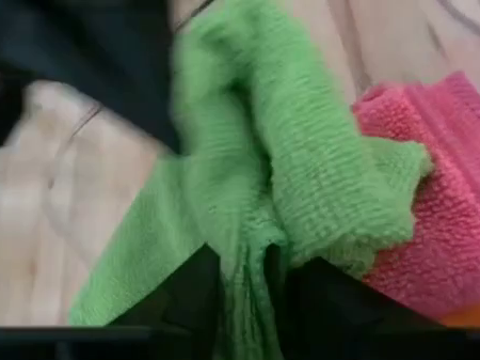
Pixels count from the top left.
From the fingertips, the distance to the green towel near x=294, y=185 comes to 2.9cm.
